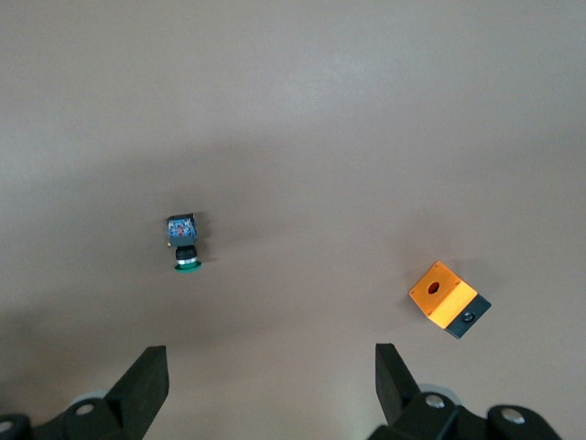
- Give a pixel on the green-capped button, and its distance along the optical axis in millimetres.
- 184,242, 486mm
- Point to an orange block.
- 449,297
- delta depth the spot at 168,403 vs the spot at 48,200? Tell me briefly.
- By about 109mm.
